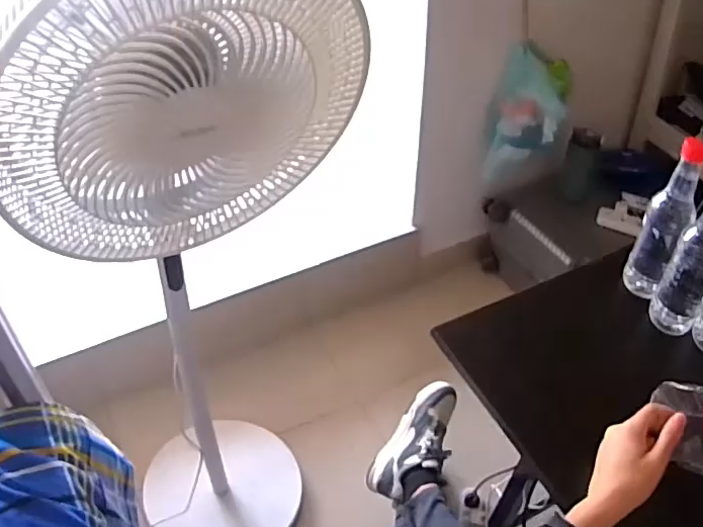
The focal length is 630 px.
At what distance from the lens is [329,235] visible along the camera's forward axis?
5.535 ft

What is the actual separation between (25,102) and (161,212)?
0.22 meters

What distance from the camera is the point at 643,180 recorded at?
1760mm

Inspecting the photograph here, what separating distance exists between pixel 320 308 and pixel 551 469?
1.11 m

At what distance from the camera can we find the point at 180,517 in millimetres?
1257

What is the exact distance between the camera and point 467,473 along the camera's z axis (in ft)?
4.17

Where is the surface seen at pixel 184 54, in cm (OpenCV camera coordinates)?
(-13.5, -17.4, 48.1)

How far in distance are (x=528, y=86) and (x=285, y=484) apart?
111.0cm

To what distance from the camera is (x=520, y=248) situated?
1627 mm

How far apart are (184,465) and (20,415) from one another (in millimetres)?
449

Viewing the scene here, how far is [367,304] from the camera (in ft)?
5.63

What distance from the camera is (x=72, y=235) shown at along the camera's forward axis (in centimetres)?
57.7

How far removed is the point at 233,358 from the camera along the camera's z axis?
1593mm

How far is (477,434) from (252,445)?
0.51m

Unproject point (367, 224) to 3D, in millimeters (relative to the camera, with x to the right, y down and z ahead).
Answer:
(45, -107, 1700)

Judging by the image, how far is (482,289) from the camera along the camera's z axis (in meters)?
1.85

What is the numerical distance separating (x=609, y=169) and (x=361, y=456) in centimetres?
107.6

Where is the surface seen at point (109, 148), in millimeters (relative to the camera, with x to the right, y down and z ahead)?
(-215, -105, 522)
